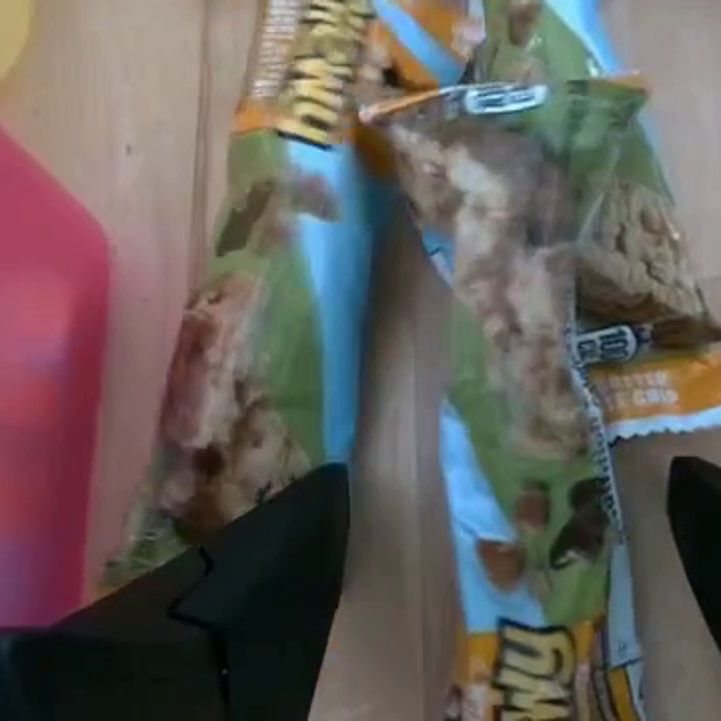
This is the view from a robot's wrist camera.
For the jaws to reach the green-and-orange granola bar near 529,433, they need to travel 0.2 cm right, 1.4 cm up and 1.0 cm back.
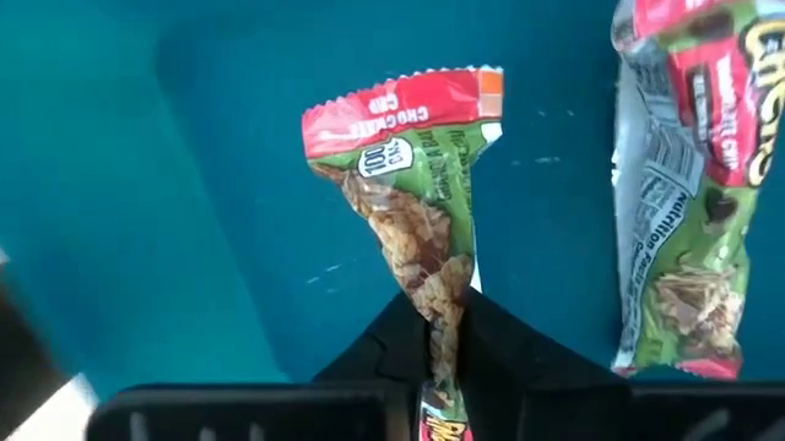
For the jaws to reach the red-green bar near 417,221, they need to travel 0.6 cm left, 2.8 cm up and 1.9 cm back.
